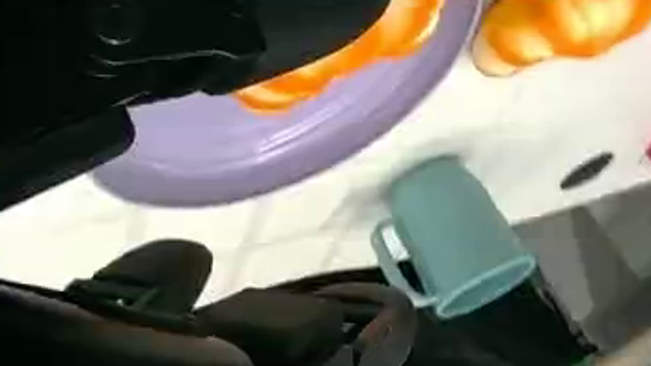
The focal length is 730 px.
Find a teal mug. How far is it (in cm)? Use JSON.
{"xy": [465, 251], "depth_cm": 48.7}
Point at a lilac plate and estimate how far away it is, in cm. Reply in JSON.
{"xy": [204, 150], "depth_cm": 36.9}
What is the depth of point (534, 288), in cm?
110.4
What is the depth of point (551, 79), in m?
0.494
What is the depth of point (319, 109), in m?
0.389
